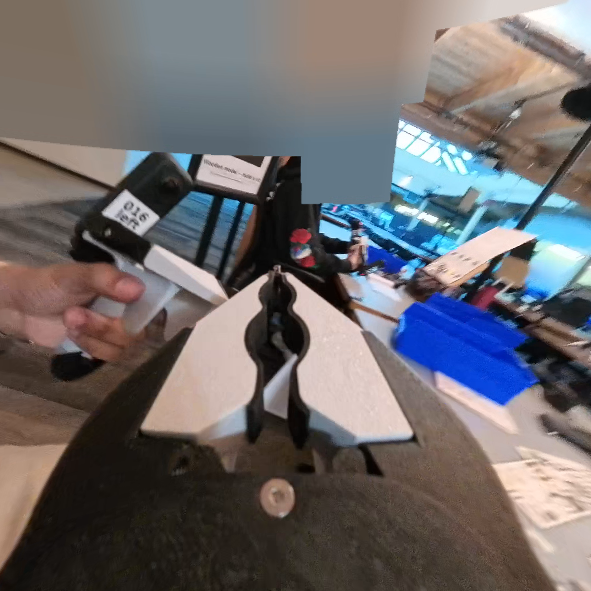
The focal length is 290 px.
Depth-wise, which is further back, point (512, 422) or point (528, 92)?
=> Point (528, 92).
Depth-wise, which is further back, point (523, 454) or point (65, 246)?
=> Point (65, 246).
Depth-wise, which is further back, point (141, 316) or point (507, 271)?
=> Point (507, 271).
